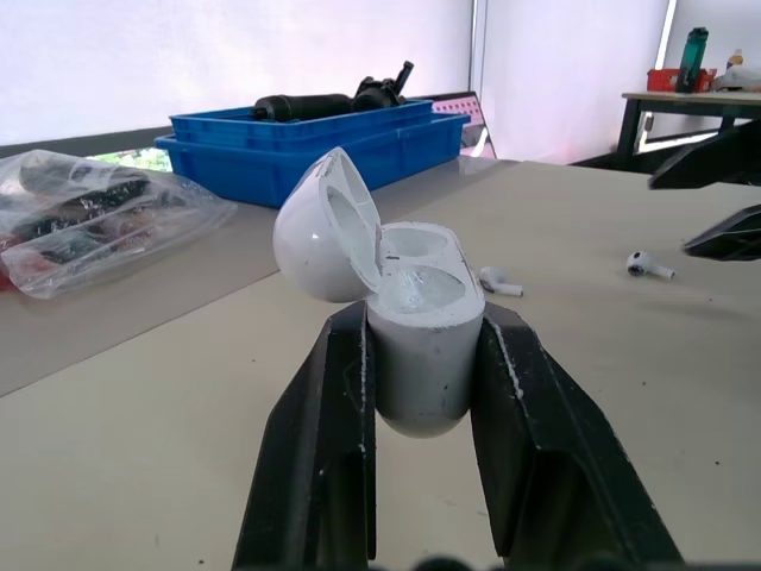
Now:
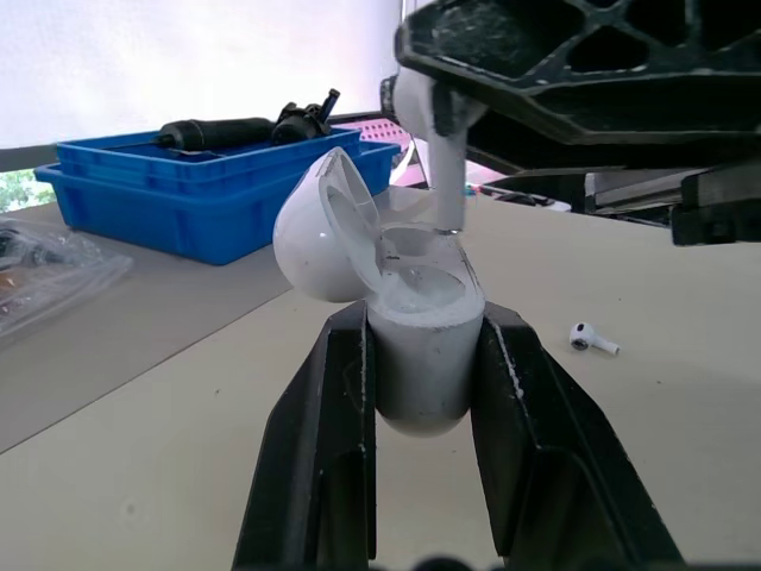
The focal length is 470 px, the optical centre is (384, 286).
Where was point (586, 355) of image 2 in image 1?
[642, 279]
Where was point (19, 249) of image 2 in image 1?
[155, 189]
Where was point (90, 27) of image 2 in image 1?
[193, 22]
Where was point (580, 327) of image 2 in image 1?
[637, 255]
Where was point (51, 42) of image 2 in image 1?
[162, 36]
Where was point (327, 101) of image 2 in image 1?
[401, 73]
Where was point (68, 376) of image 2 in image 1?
[195, 283]
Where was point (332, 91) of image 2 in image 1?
[406, 63]
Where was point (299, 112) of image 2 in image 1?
[375, 84]
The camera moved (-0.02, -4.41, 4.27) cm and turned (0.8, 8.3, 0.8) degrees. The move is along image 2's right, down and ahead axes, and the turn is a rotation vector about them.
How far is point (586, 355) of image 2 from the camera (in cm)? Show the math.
Match in image 1: (642, 279)
Lens distortion: small
With the camera's turn undone = (642, 279) rotated by (-0.8, -8.3, -0.8) degrees = (559, 283)
Shift in y = 283 - 355 = -72 px
Pixels from centre = 283 - 286 = -3 px
Depth = (focal length · move down - pixels from centre · move ahead) / shift = (470 · (-4.41) - (-3) · 4.27) / (-72) = (-2072.7 - (-12.81)) / (-72) = -2059.89 / (-72) = 28.6 cm
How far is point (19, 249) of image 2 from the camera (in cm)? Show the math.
Match in image 1: (155, 189)
Lens distortion: too large to triangulate
Estimated depth ≈ 30.2 cm
